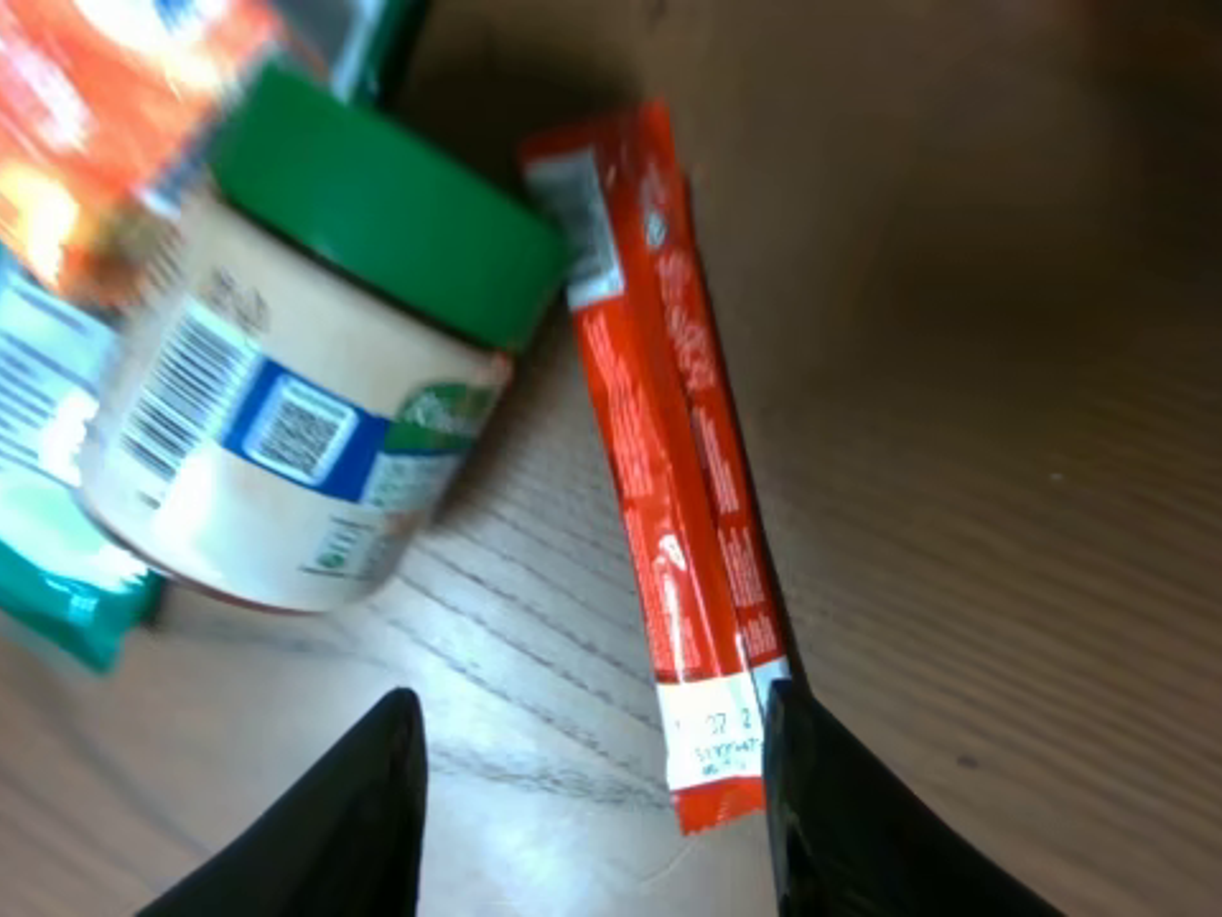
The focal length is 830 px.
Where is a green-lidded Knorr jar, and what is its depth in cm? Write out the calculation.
Position in the image: (360, 276)
Edges: (186, 576), (426, 147)
Span in the image = √((426 - 186)² + (576 - 147)²) = 492 px
True span ≈ 8.0 cm
Distance = focal length × true span / span in the image = 830 × 8.0 / 492 = 13.5 cm
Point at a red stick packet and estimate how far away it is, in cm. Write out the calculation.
Position in the image: (602, 166)
Edges: (592, 123), (753, 810)
Span in the image = √((753 - 592)² + (810 - 123)²) = 706 px
True span ≈ 15.7 cm
Distance = focal length × true span / span in the image = 830 × 15.7 / 706 = 18.5 cm
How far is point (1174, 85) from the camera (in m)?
0.162
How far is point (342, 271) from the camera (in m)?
0.129
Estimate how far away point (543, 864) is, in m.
0.198
